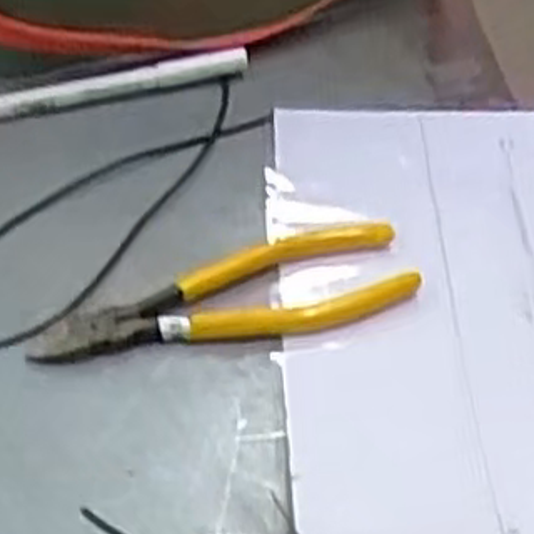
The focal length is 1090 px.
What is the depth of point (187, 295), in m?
0.461
